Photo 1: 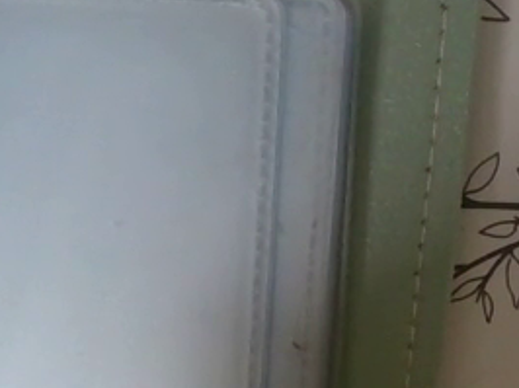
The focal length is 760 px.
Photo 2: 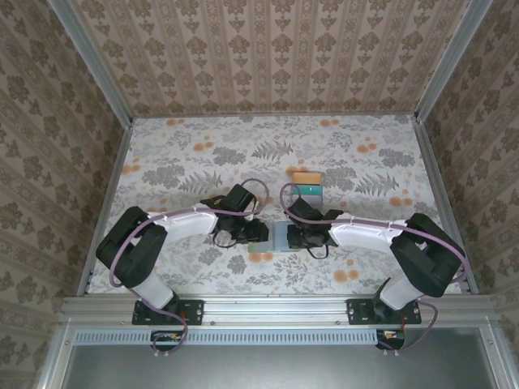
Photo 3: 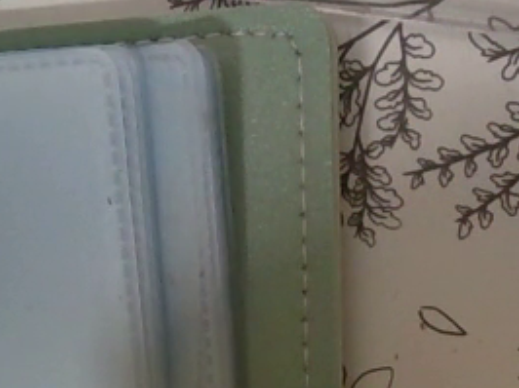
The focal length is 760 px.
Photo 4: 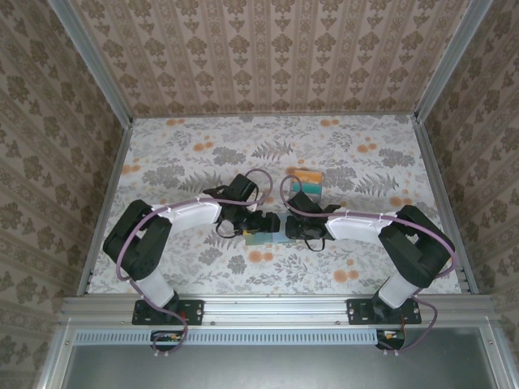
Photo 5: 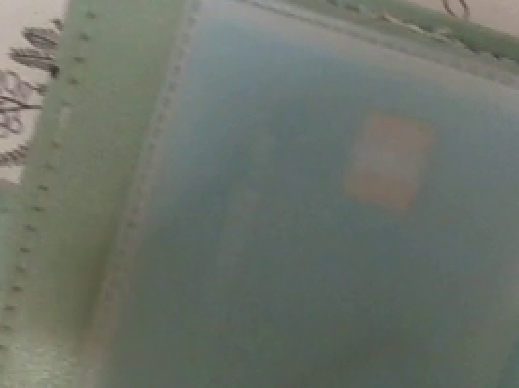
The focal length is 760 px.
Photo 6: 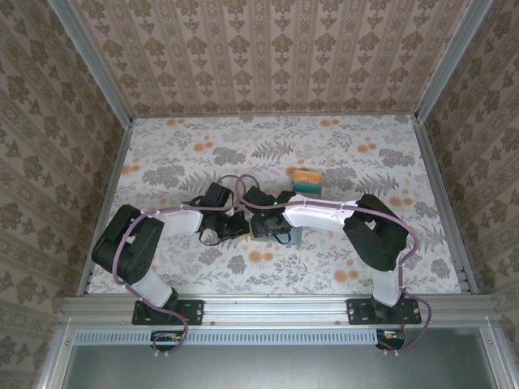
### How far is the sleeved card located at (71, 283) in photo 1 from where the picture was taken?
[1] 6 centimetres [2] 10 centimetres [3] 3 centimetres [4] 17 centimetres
2

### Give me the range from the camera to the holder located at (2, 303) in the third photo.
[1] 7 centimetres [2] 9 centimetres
2

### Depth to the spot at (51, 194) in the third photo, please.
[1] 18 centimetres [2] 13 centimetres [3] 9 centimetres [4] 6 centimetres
3

